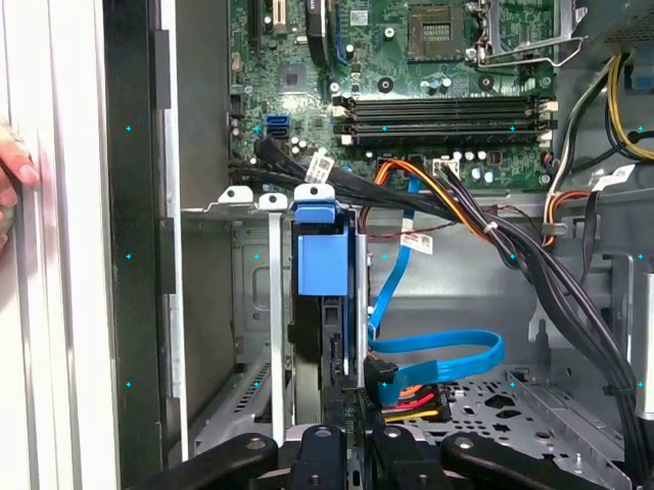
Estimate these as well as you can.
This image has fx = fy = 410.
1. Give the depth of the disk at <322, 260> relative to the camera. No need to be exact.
0.18 m.
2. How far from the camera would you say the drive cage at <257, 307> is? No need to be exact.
Looks like 0.33 m.
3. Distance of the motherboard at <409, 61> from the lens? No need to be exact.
Its depth is about 0.30 m.
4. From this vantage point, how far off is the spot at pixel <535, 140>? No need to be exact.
I'd estimate 0.30 m.
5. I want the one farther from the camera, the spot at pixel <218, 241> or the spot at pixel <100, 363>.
the spot at pixel <100, 363>
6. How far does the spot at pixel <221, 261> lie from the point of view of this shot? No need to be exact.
That's 0.30 m.
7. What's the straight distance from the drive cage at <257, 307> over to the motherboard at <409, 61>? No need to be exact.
It's about 0.23 m.
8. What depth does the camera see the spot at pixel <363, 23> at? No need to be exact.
It's 0.31 m away.
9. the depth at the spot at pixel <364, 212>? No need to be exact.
Roughly 0.26 m from the viewpoint.
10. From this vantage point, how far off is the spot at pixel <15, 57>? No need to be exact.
Roughly 0.34 m.
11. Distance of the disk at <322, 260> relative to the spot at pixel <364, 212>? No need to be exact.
Somewhere around 0.09 m.
